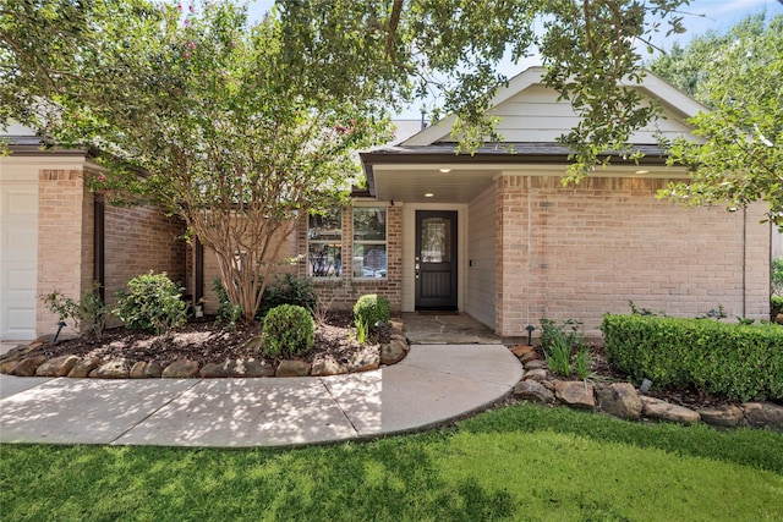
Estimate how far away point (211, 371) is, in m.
4.449
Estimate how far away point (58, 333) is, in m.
5.551
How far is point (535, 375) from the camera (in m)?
4.268
